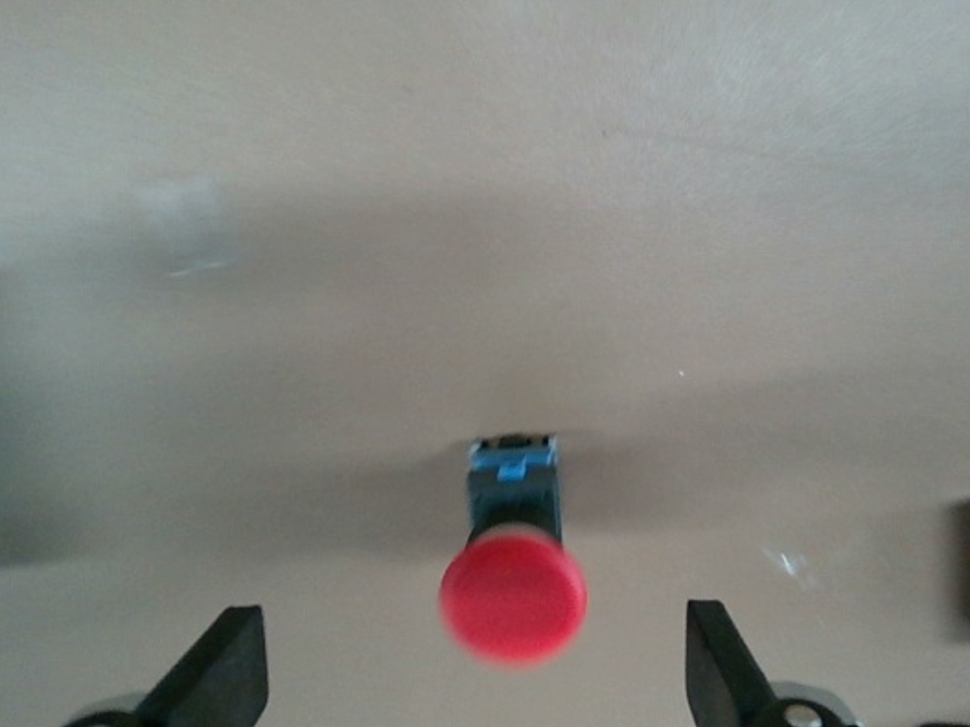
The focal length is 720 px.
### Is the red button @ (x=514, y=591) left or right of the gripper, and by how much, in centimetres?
right 0.8

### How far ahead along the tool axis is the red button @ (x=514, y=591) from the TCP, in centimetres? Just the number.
2.1

